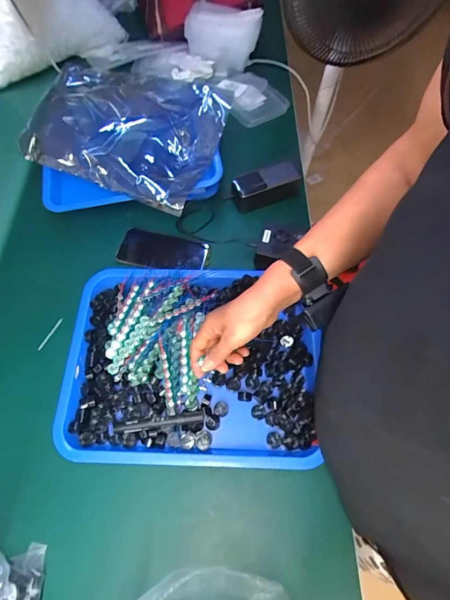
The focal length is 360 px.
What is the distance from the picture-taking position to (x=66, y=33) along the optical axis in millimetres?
815

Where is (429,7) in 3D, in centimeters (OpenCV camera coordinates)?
(40.9, -58.6, 72.9)

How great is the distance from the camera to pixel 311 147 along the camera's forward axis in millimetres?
1082

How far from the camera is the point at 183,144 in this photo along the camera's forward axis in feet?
2.17

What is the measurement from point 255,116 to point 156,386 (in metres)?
0.64

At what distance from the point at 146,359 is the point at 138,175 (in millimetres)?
319

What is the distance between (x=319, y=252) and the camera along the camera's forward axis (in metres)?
0.42

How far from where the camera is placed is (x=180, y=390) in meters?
0.53

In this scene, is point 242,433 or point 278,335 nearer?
point 242,433

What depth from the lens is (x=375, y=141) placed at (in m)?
1.65

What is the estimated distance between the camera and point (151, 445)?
19.44 inches

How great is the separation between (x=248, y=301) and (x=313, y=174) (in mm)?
1376

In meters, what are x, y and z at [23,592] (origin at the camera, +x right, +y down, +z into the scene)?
(-0.235, 0.340, 0.409)

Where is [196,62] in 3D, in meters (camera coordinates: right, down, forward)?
(-0.067, -0.549, 0.814)

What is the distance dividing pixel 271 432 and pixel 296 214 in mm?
406

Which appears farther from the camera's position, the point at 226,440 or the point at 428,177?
the point at 226,440

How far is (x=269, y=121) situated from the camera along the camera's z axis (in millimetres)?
820

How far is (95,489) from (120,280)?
1.141 feet

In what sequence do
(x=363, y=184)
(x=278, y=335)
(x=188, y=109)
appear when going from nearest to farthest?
(x=363, y=184) → (x=278, y=335) → (x=188, y=109)

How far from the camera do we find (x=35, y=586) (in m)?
0.42

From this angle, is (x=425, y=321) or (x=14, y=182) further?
(x=14, y=182)

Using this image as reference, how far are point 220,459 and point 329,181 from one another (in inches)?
59.55

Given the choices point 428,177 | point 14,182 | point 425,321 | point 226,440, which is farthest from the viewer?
point 14,182
